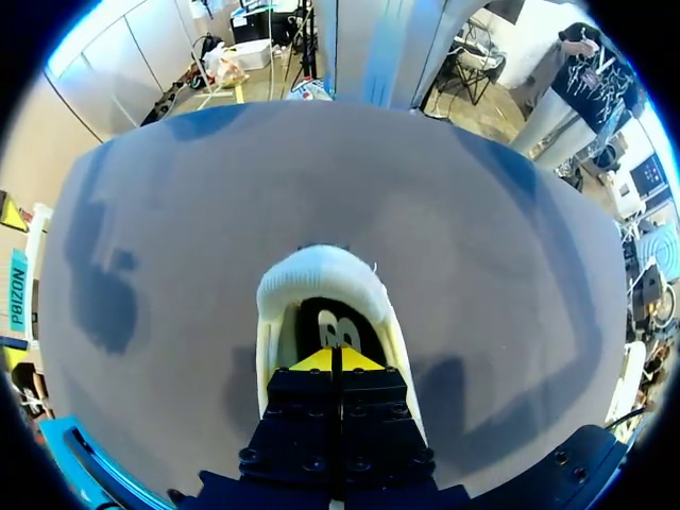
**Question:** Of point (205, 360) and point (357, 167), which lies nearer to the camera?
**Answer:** Point (205, 360)

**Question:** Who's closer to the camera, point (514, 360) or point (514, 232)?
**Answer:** Point (514, 360)

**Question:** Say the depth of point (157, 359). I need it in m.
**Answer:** 0.16 m

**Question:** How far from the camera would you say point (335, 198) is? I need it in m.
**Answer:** 0.21 m

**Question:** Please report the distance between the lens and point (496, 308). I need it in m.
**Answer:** 0.18 m

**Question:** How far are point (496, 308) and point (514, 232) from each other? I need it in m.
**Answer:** 0.10 m

